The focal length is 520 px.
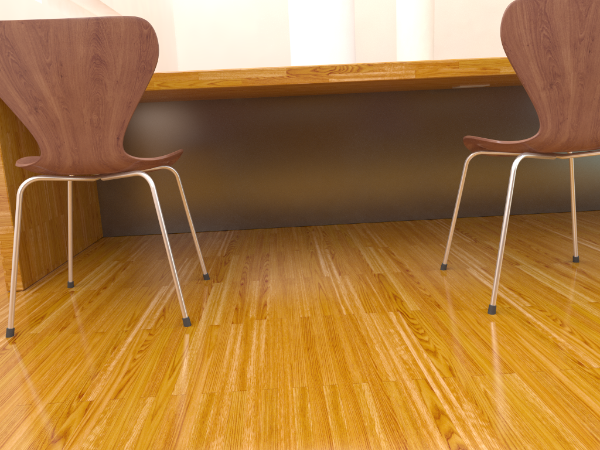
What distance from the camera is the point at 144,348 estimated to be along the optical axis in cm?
111

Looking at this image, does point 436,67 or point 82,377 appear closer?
point 82,377

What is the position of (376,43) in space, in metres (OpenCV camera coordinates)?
(1.10, -2.62, 7.49)

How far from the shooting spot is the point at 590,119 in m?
1.16

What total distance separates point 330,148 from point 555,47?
1196 millimetres

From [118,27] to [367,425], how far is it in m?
0.91

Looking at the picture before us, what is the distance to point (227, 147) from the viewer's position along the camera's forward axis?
2199 millimetres

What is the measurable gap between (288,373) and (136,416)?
0.27m

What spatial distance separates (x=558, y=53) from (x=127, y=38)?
2.99 feet

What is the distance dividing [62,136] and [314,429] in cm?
83

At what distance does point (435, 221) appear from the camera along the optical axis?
2.25 metres

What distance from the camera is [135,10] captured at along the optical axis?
525 centimetres

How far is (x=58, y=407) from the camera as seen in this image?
89 centimetres

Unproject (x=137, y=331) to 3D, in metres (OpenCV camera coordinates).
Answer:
(-0.37, 0.25, 1.19)

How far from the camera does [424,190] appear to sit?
2275mm

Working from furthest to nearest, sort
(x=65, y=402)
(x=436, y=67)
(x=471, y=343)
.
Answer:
(x=436, y=67), (x=471, y=343), (x=65, y=402)

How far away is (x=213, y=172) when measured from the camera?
7.28 feet

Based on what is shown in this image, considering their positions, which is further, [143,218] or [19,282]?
[143,218]

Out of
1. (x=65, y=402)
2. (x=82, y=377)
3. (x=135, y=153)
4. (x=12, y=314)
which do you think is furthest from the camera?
(x=135, y=153)

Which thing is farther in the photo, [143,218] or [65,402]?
[143,218]

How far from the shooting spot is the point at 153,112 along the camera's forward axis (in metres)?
2.16

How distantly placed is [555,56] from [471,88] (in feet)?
3.70

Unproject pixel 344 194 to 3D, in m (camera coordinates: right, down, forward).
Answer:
(0.19, -0.13, 2.26)
